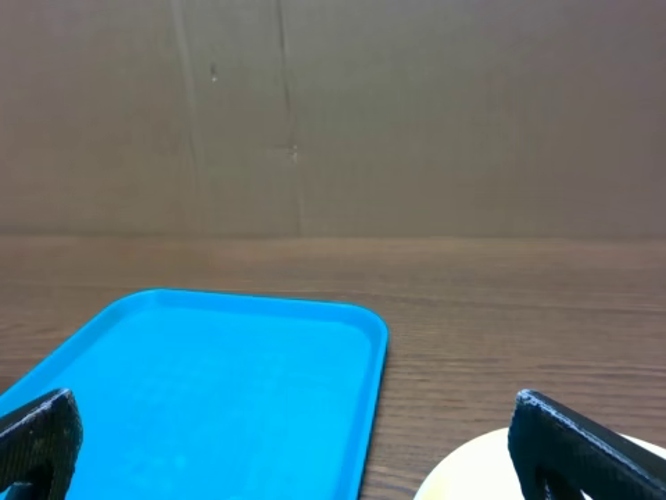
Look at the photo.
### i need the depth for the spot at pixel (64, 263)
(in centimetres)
61.9 cm, roughly.

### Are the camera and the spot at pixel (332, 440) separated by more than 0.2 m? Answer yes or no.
yes

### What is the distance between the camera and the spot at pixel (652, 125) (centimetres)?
52.0 cm or so.

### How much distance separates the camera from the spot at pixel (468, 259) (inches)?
Somewhere near 21.8 in.

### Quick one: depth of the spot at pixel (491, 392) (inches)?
Its depth is about 13.8 in.

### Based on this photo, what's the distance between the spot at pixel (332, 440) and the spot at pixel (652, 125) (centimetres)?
Estimated: 48.7 cm.

